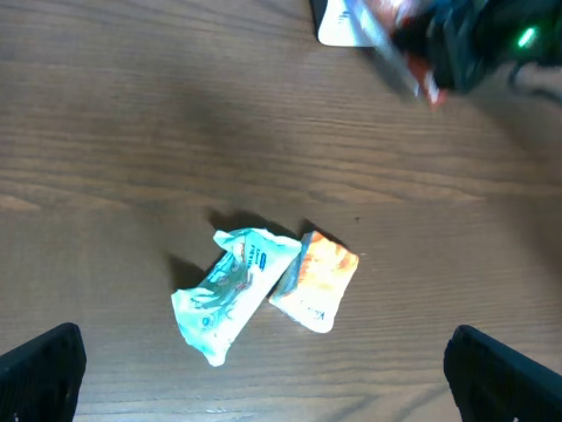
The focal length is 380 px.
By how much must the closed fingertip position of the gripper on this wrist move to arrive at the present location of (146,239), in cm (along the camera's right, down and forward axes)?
(-11.2, -0.9, 23.3)

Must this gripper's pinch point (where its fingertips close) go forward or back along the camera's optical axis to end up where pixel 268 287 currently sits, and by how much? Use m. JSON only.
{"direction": "forward", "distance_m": 0.216}

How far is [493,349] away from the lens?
0.08 meters

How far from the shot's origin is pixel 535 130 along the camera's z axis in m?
0.48

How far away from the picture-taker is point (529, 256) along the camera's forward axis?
429mm

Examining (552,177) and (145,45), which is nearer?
(145,45)

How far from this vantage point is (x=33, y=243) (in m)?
0.30

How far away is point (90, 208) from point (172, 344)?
13.6cm

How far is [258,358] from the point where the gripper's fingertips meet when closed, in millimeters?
250

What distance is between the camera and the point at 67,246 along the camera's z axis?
1.016ft

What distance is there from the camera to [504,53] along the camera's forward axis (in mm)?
279

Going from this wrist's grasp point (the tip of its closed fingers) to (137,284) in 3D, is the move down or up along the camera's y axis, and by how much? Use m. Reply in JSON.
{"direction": "down", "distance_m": 0.028}

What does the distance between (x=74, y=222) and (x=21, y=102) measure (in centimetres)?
12.3

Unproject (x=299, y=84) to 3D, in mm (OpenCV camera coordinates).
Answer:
(19, -136, 412)

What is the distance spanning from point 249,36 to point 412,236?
0.27 m

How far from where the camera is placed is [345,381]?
34.1 centimetres

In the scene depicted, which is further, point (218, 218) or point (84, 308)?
point (218, 218)

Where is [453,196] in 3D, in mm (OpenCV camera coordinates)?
(189, -16, 425)

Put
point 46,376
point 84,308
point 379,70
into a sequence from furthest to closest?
point 379,70 > point 84,308 > point 46,376

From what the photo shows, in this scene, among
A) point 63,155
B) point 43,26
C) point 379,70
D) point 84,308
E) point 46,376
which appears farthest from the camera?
point 379,70

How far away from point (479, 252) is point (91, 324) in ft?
1.26

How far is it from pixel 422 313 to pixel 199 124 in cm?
28.6

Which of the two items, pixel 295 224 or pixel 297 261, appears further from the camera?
pixel 295 224

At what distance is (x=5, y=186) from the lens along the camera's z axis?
30.9 cm

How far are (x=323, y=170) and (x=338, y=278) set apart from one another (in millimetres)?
116

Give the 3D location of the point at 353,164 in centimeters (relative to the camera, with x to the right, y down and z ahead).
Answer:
(7.5, -4.8, 40.2)

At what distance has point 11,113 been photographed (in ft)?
1.07
